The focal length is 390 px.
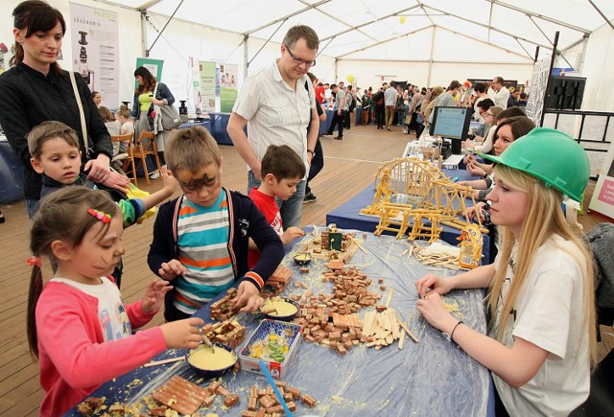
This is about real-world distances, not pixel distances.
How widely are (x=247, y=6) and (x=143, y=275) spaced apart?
1038cm

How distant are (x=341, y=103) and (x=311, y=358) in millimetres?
13726

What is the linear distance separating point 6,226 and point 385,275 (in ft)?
17.2

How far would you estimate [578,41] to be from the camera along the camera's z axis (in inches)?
511

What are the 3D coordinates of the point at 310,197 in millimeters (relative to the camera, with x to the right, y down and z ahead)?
(58, -181, 6734)

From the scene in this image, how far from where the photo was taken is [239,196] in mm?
1989

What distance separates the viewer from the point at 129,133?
6988mm

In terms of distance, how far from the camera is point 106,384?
125 centimetres

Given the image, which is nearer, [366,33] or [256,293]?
[256,293]

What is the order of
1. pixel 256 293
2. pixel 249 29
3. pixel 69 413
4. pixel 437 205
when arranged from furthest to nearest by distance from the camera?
pixel 249 29 → pixel 437 205 → pixel 256 293 → pixel 69 413

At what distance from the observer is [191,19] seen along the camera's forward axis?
11.3 m

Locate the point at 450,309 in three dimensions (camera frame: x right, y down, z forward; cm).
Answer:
(66, 46, 181)

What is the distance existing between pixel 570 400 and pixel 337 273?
110 centimetres

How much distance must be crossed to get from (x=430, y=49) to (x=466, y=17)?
7.16 m

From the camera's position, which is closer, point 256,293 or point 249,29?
point 256,293

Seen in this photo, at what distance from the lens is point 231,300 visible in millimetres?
1700

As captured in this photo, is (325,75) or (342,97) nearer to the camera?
(342,97)

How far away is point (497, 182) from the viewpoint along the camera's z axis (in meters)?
1.62

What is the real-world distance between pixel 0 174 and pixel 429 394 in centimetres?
679

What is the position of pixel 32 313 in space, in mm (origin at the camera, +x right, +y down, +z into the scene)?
(-953, 366, 1363)

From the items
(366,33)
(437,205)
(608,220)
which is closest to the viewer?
(437,205)

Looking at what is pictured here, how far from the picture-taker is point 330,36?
64.6ft

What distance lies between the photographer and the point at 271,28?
1467cm
